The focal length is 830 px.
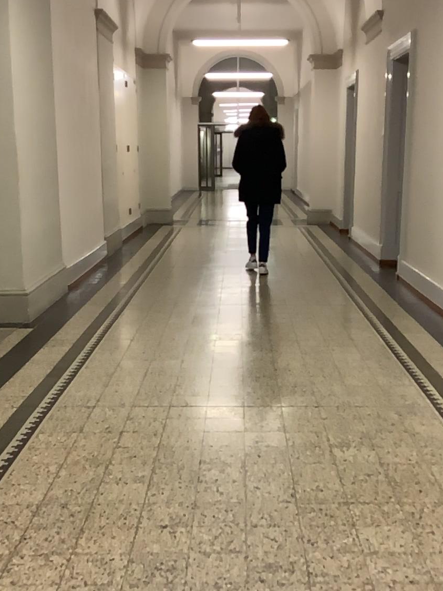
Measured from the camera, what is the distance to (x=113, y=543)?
2.93 metres

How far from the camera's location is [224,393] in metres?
4.60

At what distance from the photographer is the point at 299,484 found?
11.2 ft

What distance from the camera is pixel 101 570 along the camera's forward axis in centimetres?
274

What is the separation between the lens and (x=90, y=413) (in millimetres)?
4280

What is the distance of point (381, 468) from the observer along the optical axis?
357cm

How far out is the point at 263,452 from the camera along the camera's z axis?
3.75 m

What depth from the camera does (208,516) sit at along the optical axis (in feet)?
10.3
